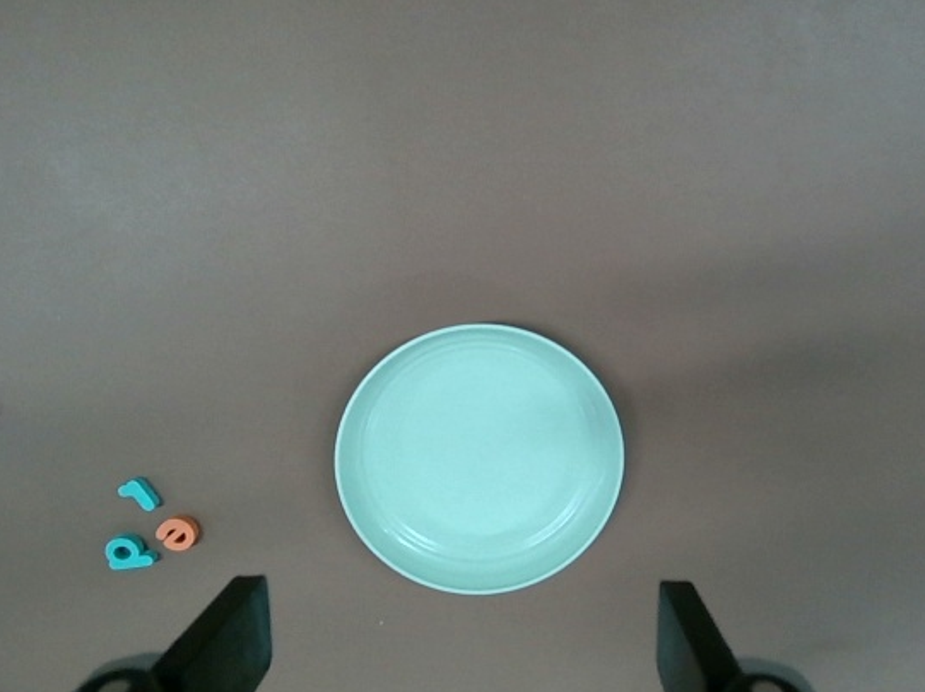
Operator: How big is the gap between the gripper tips and the blue plate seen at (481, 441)? A rough figure will do. Write numbers in words.
Robot: Thirty-one centimetres
